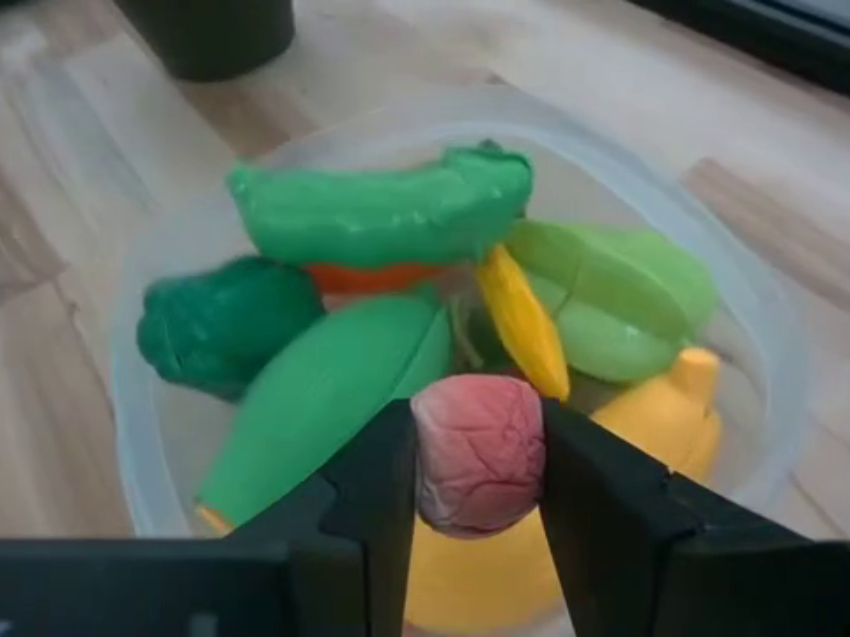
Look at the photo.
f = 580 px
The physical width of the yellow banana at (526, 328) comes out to 1.3 cm.
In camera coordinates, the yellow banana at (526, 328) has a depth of 15.2 cm.
